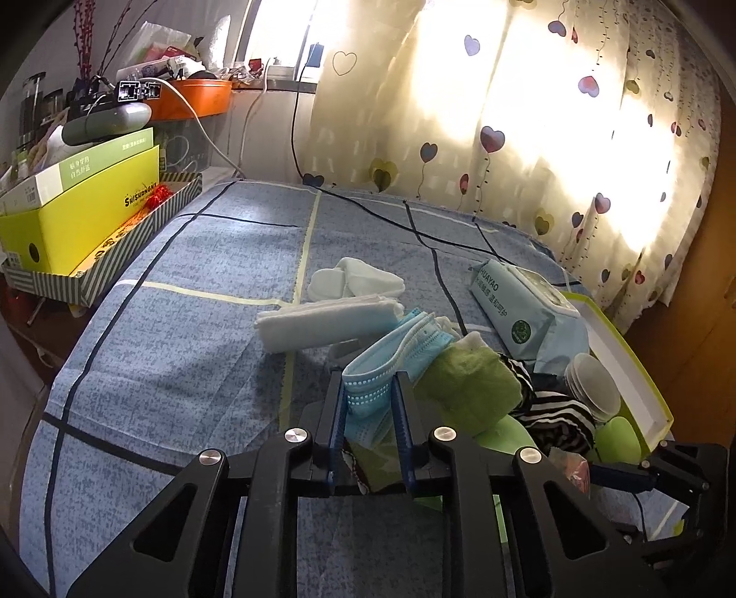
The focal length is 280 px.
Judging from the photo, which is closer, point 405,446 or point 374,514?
point 405,446

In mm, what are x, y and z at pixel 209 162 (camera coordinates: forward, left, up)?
(534, 373, 349)

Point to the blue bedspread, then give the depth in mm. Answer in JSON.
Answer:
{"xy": [184, 368], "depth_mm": 166}

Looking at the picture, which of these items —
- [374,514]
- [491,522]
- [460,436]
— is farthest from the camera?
[374,514]

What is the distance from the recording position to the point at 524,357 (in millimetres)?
248

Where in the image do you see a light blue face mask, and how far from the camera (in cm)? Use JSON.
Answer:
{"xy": [400, 341], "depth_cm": 13.5}

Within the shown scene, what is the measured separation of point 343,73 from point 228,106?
0.289m

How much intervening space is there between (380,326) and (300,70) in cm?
63.1

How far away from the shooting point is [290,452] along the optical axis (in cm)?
6.9

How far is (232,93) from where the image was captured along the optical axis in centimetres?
44.6

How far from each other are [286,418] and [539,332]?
23.6cm

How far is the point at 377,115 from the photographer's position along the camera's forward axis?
45.0cm

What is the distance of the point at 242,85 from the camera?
437 mm

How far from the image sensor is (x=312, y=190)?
484mm

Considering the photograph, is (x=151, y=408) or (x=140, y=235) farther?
(x=140, y=235)

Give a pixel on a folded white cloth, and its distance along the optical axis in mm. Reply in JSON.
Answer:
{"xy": [322, 322], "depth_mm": 170}

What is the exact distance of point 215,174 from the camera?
1.639ft

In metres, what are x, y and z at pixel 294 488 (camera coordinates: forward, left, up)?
(0.062, 0.019, -0.047)

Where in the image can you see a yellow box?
(78,216)

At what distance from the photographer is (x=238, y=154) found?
0.550 meters

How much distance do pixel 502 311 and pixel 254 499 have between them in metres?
0.294
